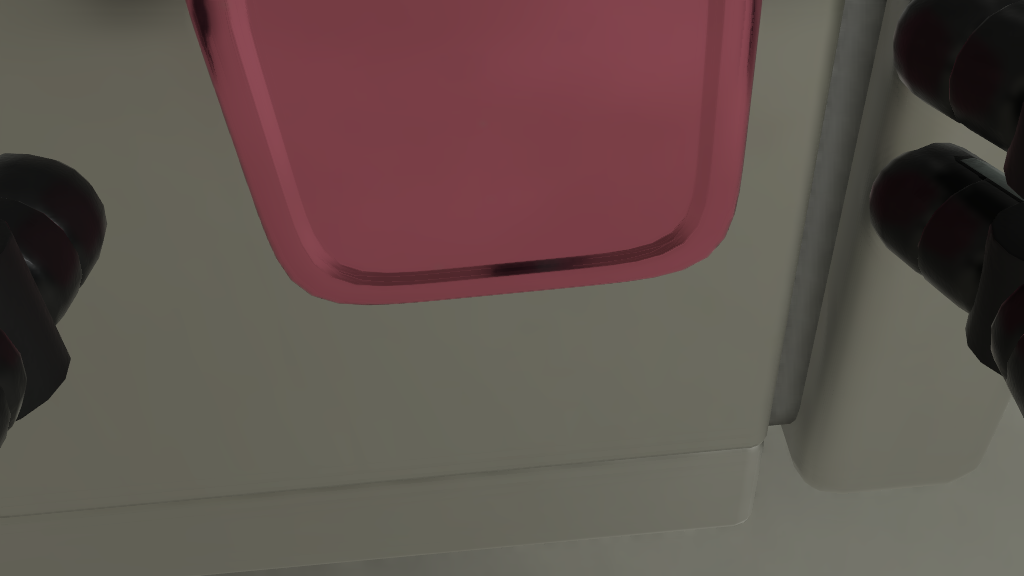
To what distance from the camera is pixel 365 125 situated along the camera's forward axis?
0.461ft

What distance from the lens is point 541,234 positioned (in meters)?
0.16

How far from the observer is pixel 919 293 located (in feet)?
0.67

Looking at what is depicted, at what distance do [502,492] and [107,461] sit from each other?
0.09 m

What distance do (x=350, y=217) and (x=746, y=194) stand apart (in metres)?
0.07

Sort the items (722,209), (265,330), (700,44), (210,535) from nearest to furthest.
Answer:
(700,44), (722,209), (265,330), (210,535)

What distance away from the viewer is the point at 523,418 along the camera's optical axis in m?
0.22

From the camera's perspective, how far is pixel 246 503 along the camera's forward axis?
0.24m

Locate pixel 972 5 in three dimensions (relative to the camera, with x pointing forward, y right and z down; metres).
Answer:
(0.109, 0.052, -0.032)

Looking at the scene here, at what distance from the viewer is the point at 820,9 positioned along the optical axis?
0.496 feet

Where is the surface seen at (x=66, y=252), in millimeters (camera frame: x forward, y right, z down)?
(116, -54, -4)

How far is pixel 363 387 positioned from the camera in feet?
0.69

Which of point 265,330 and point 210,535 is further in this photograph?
point 210,535

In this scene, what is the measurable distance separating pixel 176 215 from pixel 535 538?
0.436 ft

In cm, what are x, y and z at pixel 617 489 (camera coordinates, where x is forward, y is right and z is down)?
(24.2, 2.6, 5.0)

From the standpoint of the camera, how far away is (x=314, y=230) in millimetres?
154

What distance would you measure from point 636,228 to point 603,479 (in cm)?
9.9

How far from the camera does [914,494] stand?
0.56m

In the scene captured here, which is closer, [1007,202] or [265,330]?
[1007,202]

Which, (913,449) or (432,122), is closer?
(432,122)

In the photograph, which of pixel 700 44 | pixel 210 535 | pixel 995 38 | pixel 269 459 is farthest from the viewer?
pixel 210 535

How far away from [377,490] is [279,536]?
3.3 cm
